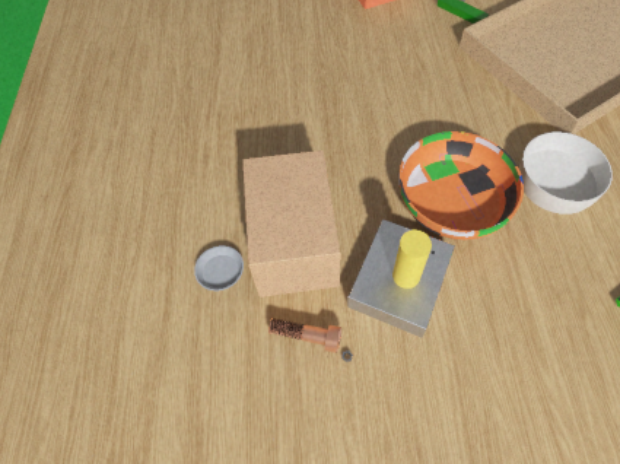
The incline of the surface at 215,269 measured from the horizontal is 0°.
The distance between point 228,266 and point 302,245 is 11.4cm.
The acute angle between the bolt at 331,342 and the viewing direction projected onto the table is 72°.
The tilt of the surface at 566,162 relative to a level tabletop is 1°.
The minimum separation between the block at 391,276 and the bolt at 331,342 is 2.6cm.
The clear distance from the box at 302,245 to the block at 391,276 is 1.6cm.
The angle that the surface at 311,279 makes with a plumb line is 0°.
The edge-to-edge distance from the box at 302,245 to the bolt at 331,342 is 2.8cm.
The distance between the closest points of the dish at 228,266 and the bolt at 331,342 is 5.5cm.
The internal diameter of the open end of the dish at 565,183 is 9.5cm.
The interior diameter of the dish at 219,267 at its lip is 4.8cm.
